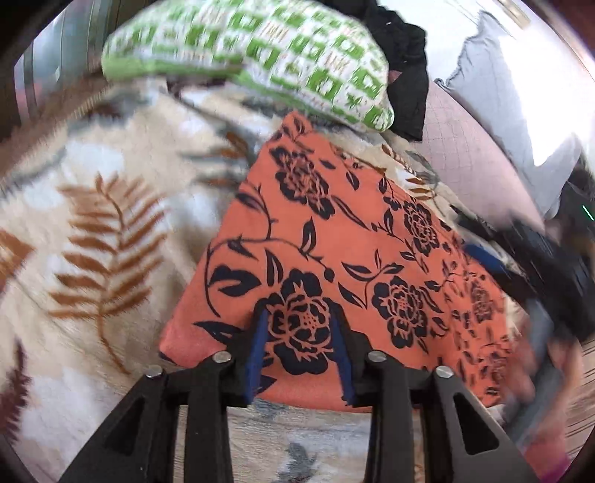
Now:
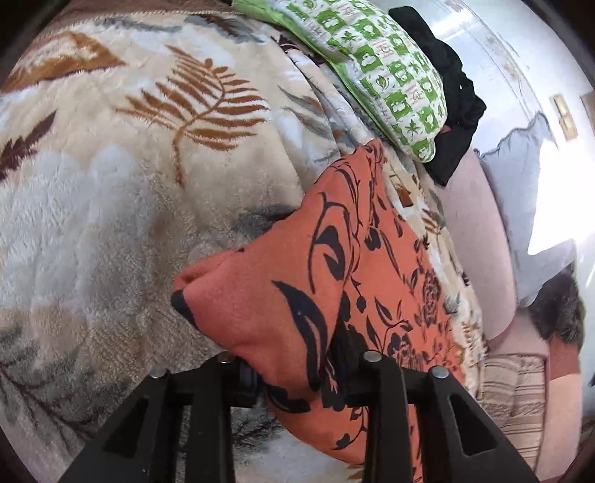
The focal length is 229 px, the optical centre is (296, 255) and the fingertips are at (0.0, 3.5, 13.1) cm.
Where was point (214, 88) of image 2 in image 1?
[111, 220]
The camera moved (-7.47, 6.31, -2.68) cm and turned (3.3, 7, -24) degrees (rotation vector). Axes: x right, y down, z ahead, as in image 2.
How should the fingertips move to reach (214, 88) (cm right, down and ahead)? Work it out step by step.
Match in image 1: (111, 220)
Lens distortion: too large to triangulate
Depth: about 15.6 cm
Right of the camera: about -7.4 cm
Down from the camera: about -15.1 cm
Offset = (right, down, depth) - fingertips = (-7.4, -15.1, 15.6) - (0.0, 3.5, 13.1) = (-7.4, -18.6, 2.5) cm
Would the fingertips close on that exact spot? no
